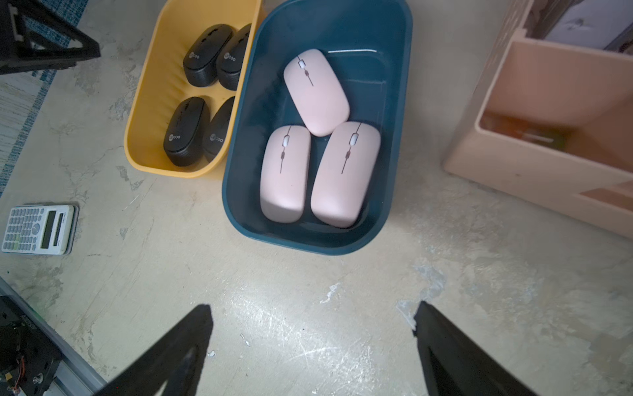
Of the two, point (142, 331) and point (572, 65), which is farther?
point (142, 331)

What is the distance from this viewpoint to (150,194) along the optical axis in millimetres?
345

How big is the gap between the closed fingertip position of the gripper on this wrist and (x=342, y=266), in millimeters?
155

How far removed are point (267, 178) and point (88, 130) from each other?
41.5 cm

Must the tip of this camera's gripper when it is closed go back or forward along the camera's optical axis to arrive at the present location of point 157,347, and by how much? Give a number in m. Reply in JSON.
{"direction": "back", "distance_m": 0.025}

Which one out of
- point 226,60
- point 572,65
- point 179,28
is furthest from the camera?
point 179,28

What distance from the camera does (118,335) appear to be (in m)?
0.315

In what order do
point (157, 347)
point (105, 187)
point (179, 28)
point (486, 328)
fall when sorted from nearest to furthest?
1. point (157, 347)
2. point (486, 328)
3. point (179, 28)
4. point (105, 187)

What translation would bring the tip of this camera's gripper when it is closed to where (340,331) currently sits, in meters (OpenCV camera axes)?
(0.029, 0.082, 0.139)

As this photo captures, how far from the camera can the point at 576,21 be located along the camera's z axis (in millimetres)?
171

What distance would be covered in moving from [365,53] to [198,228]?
1.004 feet

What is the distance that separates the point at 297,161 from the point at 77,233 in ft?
1.350

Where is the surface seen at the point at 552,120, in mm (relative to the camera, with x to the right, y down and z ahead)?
(204, -60, 188)

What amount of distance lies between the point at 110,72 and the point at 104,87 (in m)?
0.031

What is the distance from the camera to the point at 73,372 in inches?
12.90

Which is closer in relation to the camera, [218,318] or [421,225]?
[421,225]

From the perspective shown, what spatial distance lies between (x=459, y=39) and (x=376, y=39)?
92 millimetres

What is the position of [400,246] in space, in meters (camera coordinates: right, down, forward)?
(0.092, 0.048, 0.233)

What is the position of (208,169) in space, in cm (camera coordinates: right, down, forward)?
(-11.4, -2.7, 24.3)

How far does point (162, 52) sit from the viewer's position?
0.336 metres

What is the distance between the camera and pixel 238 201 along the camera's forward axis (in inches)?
9.24

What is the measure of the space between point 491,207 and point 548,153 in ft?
0.313

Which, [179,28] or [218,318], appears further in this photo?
[179,28]

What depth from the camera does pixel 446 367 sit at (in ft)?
0.260

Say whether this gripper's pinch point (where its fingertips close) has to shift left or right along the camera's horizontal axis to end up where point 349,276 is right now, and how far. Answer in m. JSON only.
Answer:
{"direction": "right", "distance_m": 0.039}

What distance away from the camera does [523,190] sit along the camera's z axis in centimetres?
19.1

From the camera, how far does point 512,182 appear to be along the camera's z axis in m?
0.186
